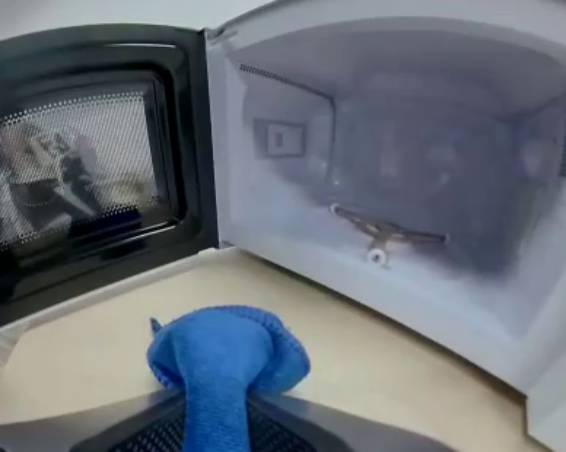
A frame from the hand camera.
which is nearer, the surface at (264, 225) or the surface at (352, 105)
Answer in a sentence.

The surface at (264, 225) is nearer the lens.

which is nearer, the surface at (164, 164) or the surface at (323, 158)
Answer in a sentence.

The surface at (164, 164) is nearer the lens.

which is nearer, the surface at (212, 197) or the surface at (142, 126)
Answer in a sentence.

The surface at (142, 126) is nearer the lens.

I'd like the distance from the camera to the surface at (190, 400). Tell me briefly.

Estimated at 6.9cm.

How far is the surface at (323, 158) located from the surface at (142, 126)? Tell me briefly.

Roughly 31.1cm.

